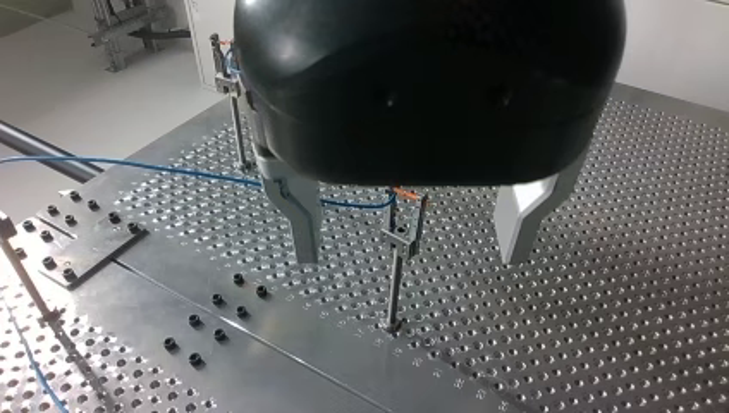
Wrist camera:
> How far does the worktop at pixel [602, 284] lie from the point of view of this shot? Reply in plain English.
The estimated depth of the worktop at pixel [602, 284] from the camera is 21.5 in.
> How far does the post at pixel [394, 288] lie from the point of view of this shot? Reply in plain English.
The estimated depth of the post at pixel [394, 288] from the camera is 18.1 in.
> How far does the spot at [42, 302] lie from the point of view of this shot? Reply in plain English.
The estimated depth of the spot at [42, 302] from the camera is 18.8 in.
